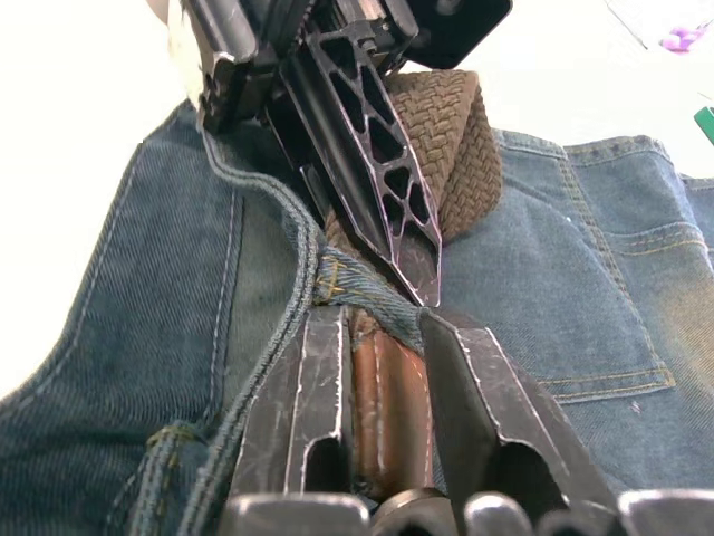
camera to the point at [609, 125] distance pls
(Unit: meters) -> 0.348
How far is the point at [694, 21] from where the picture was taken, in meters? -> 0.476
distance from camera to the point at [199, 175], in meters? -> 0.153
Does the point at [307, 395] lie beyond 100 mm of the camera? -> No
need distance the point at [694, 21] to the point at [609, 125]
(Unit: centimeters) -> 26.1
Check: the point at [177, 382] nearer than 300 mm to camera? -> Yes
